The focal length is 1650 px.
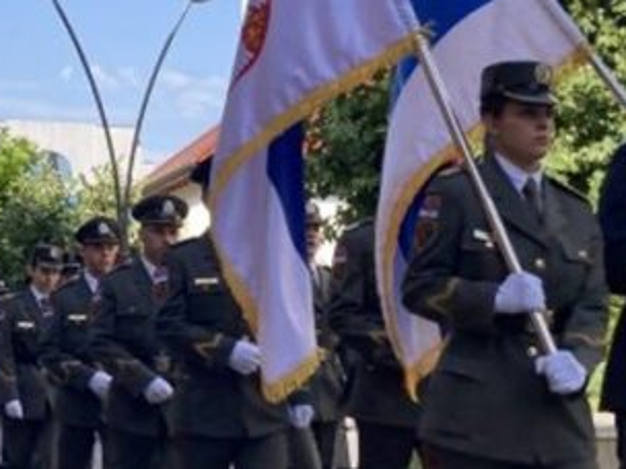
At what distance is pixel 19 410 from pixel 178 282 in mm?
4205

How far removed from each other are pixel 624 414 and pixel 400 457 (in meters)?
2.26

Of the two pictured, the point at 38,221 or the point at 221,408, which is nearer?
the point at 221,408

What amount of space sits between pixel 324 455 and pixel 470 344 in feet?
13.4

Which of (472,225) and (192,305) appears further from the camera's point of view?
(192,305)

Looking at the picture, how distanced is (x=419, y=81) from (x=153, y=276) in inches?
107

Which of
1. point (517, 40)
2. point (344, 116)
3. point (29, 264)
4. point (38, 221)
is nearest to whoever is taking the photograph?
point (517, 40)

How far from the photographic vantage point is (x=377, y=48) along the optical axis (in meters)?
6.13

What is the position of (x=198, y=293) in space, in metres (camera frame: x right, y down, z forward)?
(-0.51, 0.26, 7.28)

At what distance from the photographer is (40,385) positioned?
36.8 ft

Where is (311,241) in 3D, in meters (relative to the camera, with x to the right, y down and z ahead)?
(-0.01, 0.03, 7.83)

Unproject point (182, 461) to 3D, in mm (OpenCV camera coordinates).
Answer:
(-571, 995, 7163)

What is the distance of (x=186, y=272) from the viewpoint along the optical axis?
7.35 metres

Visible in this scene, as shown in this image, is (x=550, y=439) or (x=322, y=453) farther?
(x=322, y=453)

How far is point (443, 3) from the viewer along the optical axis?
6.61m

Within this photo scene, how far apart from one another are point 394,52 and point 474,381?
1587 millimetres

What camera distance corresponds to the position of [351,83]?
6168 millimetres

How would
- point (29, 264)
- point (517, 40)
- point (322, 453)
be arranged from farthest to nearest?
1. point (29, 264)
2. point (322, 453)
3. point (517, 40)

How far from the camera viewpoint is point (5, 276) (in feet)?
145

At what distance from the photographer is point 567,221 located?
5.20 m

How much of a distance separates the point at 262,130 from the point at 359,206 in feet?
65.9

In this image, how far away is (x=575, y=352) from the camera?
4.99 metres

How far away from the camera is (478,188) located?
193 inches
